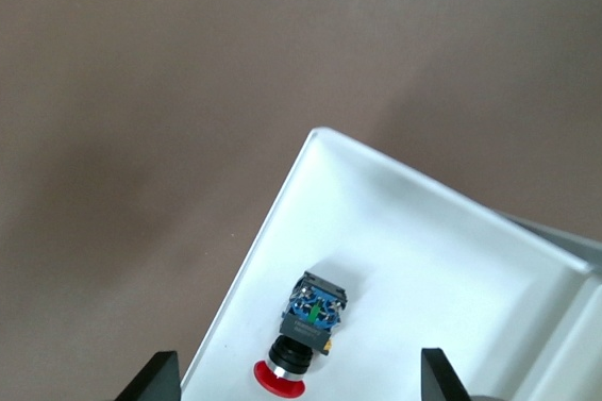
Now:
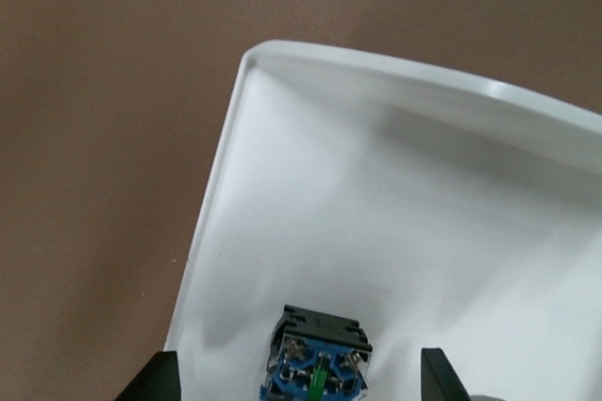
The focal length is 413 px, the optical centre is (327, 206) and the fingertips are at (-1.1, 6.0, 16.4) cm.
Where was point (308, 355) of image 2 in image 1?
[312, 297]
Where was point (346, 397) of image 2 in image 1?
[328, 324]
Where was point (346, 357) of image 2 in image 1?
[332, 303]
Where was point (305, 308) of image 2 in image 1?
[316, 275]
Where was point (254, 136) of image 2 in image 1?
[309, 176]
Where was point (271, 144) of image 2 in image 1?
[317, 181]
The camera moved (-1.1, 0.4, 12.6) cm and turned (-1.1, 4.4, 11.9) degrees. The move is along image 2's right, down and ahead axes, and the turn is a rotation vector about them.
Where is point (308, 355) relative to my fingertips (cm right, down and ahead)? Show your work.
Same point in image 1: (312, 297)
Lens distortion: small
Without the rotation = (312, 297) rotated by (1.1, -4.4, -11.9) degrees = (299, 294)
Parallax in y = 294 - 355 = -61 px
Pixels from centre = 294 - 206 = 88 px
Depth = (focal length * move down - pixels from centre * move ahead) / parallax = (413 * 0.4 - 88 * 12.6) / (-61) = (165.2 - 1108.8) / (-61) = -943.6 / (-61) = 15.5 cm
Right of the camera = (x - centre x) * depth / focal length = (308 - 327) * 15.5 / 413 = -0.7 cm
Down from the camera = (y - centre y) * depth / focal length = (355 - 206) * 15.5 / 413 = 5.6 cm
From the fingertips = (right, down, depth) - fingertips = (-0.7, 5.6, 15.5) - (-1.1, 6.0, 16.4) = (0.4, -0.4, -0.9) cm
Between the fingers? yes
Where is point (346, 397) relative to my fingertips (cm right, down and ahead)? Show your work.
Same point in image 1: (328, 324)
Lens distortion: small
Without the rotation = (328, 324) rotated by (1.1, -4.4, -11.9) degrees = (320, 316)
Parallax in y = 316 - 397 = -81 px
Pixels from centre = 316 - 206 = 110 px
Depth = (focal length * move down - pixels from centre * move ahead) / parallax = (413 * 0.4 - 110 * 12.6) / (-81) = (165.2 - 1386) / (-81) = -1220.8 / (-81) = 15.1 cm
Right of the camera = (x - centre x) * depth / focal length = (346 - 327) * 15.1 / 413 = 0.7 cm
Down from the camera = (y - centre y) * depth / focal length = (397 - 206) * 15.1 / 413 = 7.0 cm
From the fingertips = (right, down, depth) - fingertips = (0.7, 7.0, 15.1) - (-1.1, 6.0, 16.4) = (1.8, 1.0, -1.3) cm
Between the fingers? yes
